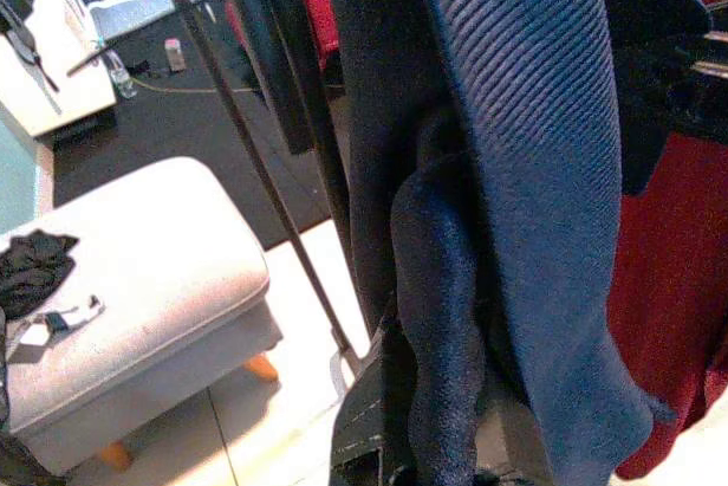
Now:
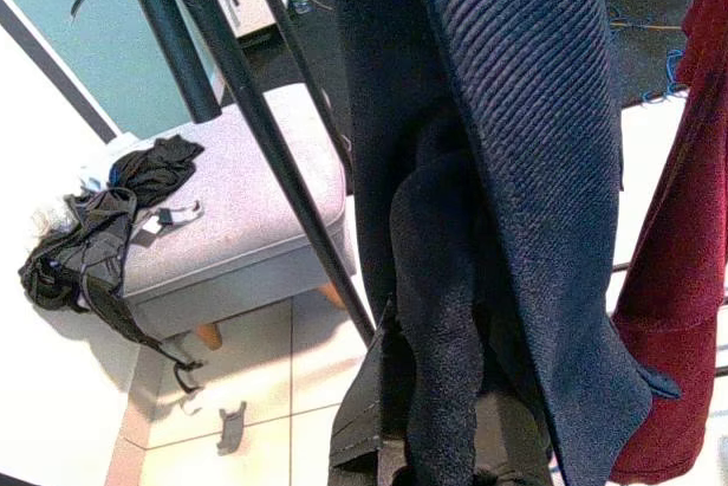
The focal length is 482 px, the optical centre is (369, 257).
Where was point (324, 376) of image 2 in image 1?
[270, 459]
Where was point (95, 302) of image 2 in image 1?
out of view
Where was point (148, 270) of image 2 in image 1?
[44, 389]
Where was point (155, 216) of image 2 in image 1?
[36, 325]
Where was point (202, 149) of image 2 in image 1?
[76, 240]
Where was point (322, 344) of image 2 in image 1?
[258, 424]
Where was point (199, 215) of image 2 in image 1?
[100, 311]
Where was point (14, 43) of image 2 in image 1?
out of view
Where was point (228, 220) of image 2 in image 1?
[141, 308]
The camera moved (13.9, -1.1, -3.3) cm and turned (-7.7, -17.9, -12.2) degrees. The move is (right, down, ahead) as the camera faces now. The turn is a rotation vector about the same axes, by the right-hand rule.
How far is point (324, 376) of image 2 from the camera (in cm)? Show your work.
In image 1: (270, 459)
Lens distortion: small
Without the rotation = (270, 459) rotated by (7.7, 17.9, 12.2) degrees = (391, 375)
Shift in x = 391 - 324 = 67 px
Pixels from centre = 391 - 369 = 22 px
Depth = (focal length × move right - pixels from centre × move ahead) / shift = (482 × 13.9 - 22 × (-3.3)) / 67 = (6699.8 - (-72.6)) / 67 = 6772.4 / 67 = 101.1 cm
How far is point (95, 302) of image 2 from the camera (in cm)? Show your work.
In image 1: out of view, so can't triangulate
Depth ≈ 83.3 cm
